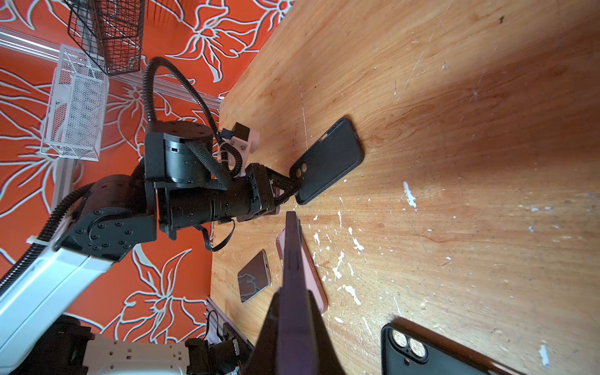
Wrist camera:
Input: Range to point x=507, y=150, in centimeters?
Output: 17.1 cm
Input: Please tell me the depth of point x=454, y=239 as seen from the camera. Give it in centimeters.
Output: 19.5 cm
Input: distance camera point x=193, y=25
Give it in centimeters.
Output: 56.1 cm
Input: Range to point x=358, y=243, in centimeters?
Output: 27.8 cm
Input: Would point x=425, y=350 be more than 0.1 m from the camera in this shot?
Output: yes
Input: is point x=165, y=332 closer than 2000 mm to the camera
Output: yes
